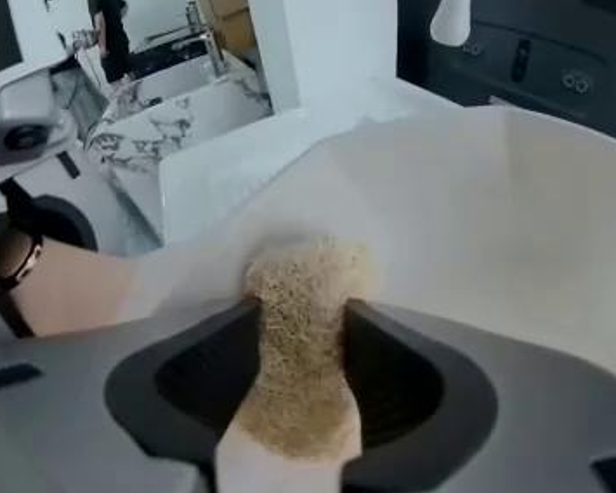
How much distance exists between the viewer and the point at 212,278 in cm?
10.7

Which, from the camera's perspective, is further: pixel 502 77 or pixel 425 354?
pixel 502 77

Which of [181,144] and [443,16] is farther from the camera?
[181,144]

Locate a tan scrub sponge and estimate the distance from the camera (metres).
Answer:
[299, 334], 0.116 metres

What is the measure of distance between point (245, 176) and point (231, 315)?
0.305 metres

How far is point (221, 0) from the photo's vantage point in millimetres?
877

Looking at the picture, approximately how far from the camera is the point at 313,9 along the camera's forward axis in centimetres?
30.7

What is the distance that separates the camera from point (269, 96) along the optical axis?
24.79 inches

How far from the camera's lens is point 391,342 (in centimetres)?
8.9

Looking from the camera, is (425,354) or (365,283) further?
(365,283)

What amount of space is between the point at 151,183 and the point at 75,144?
64.5 centimetres

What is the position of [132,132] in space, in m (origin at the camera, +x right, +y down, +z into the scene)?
(-0.446, -0.261, 0.539)

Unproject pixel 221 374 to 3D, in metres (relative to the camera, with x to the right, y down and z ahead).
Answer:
(-0.031, 0.048, 0.095)

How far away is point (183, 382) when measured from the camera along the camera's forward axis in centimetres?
7.5

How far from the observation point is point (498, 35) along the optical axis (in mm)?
339

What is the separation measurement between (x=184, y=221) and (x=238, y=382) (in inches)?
10.89

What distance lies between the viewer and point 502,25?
31.7cm

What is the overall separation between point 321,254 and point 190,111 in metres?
0.646
